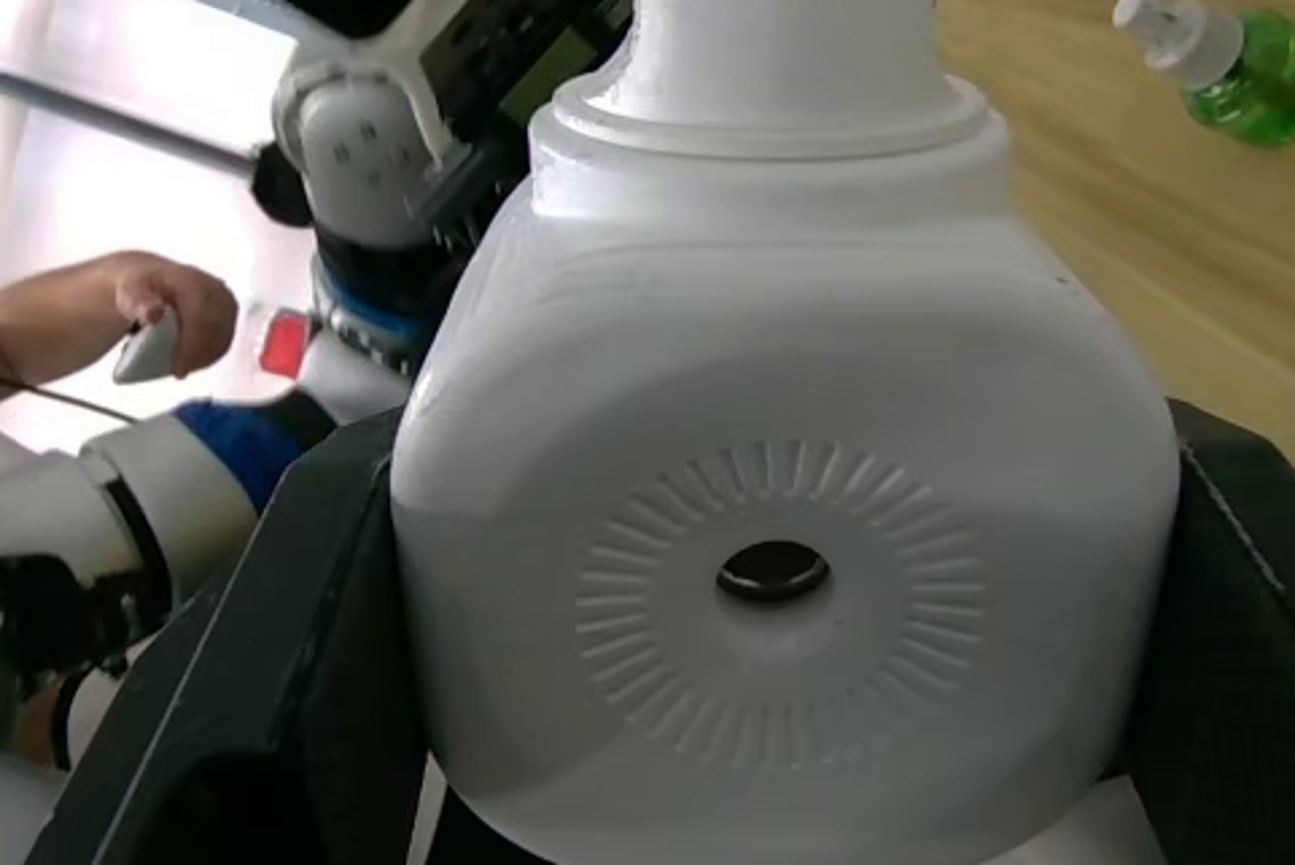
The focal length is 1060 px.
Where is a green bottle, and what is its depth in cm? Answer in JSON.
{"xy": [1258, 74], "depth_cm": 36.9}
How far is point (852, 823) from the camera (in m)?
0.083
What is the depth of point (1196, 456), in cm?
7.7
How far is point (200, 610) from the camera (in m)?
0.066
